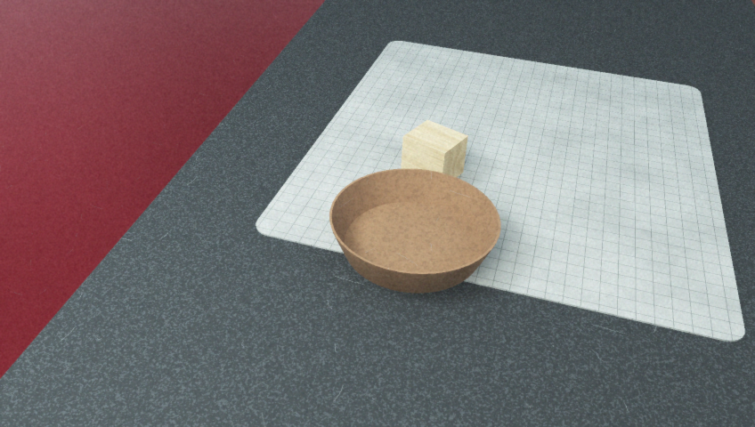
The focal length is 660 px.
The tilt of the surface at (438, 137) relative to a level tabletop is 0°.
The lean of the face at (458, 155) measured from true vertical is 0°.
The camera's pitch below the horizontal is 37°.
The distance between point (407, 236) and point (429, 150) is 0.093 m.
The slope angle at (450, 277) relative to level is 70°.
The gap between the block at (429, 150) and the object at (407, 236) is 0.017 m.
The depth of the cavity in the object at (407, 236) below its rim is 0.029 m.
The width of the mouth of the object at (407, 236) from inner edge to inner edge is 0.137 m.
